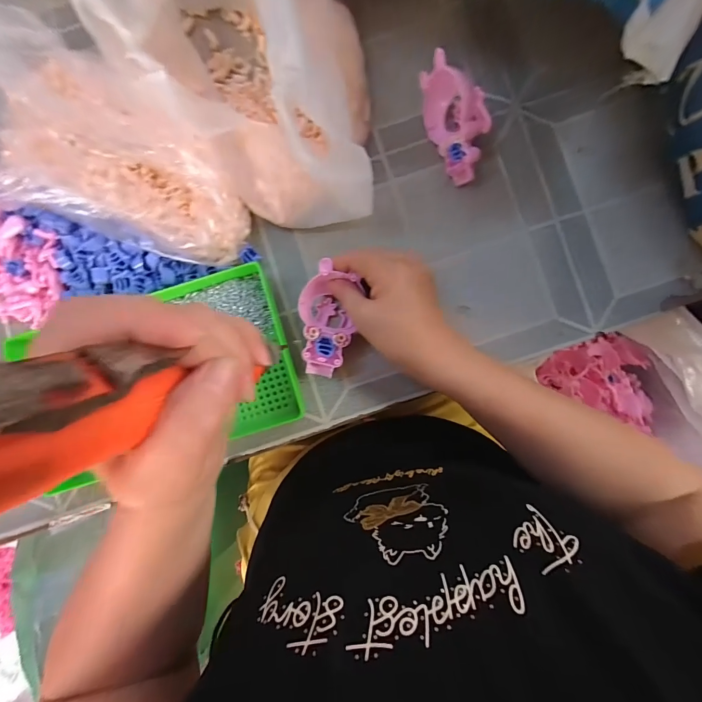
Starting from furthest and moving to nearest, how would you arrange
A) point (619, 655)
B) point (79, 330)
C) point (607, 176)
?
point (607, 176) → point (619, 655) → point (79, 330)

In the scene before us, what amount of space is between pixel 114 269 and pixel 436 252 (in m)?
0.307

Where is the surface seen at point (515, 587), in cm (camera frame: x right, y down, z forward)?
(8.1, 11.6, 17.1)

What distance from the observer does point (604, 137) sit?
32.8 cm

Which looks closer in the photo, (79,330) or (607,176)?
(79,330)

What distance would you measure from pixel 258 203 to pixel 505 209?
24.3 cm

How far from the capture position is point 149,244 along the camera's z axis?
1.051 feet

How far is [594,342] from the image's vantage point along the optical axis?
2.245ft

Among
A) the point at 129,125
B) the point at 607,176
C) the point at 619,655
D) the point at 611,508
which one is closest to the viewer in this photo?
the point at 619,655

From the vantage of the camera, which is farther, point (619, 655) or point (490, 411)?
point (490, 411)

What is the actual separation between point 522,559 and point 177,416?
18.3 cm

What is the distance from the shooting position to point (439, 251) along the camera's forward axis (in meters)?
0.346

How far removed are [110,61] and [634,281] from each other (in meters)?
0.501

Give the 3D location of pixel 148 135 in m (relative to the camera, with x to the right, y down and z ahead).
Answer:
(-0.171, -0.181, 0.292)

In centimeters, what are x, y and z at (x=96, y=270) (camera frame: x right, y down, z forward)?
(-23.8, -7.5, 32.4)

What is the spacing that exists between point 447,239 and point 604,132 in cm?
17.3

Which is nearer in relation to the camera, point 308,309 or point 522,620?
point 522,620

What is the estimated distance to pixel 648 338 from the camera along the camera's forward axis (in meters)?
0.464

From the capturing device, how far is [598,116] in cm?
32.8

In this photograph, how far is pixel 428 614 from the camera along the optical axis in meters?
0.169

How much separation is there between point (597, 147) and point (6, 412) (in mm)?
452

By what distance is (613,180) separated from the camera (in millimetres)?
328

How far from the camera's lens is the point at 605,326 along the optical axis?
0.336 metres
